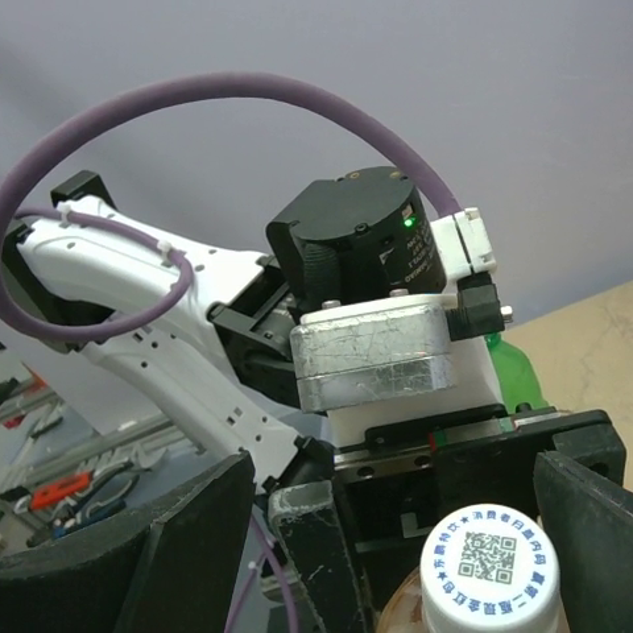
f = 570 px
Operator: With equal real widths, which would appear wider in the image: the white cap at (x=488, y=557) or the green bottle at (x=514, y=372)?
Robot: The white cap.
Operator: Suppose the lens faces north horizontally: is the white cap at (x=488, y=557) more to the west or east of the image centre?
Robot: East.
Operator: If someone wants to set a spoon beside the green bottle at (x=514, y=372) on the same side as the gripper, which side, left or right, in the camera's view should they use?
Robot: Left.
